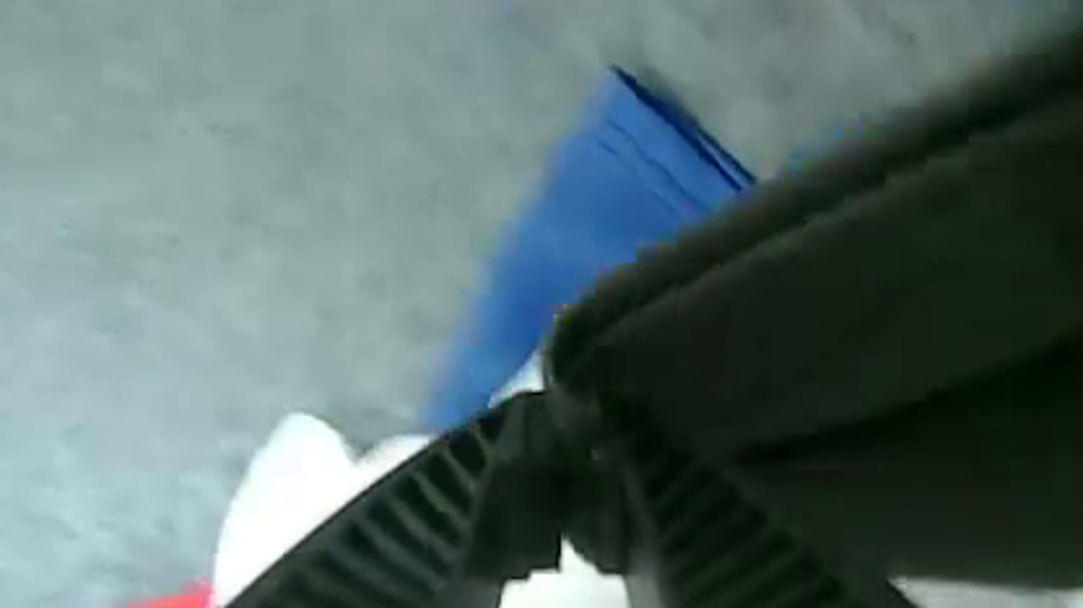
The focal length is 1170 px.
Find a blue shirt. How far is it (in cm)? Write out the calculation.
Position in the image: (588, 224)
Opposite edges: (440, 371), (693, 118)
Apparent size = √((693 − 440)² + (371 − 118)²) = 358 px
Actual size ≈ 10.3 cm
Depth = focal length × actual size / apparent size = 1170 × 10.3 / 358 = 33.7 cm
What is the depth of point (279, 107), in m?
0.379
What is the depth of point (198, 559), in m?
0.363
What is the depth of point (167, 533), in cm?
37.0
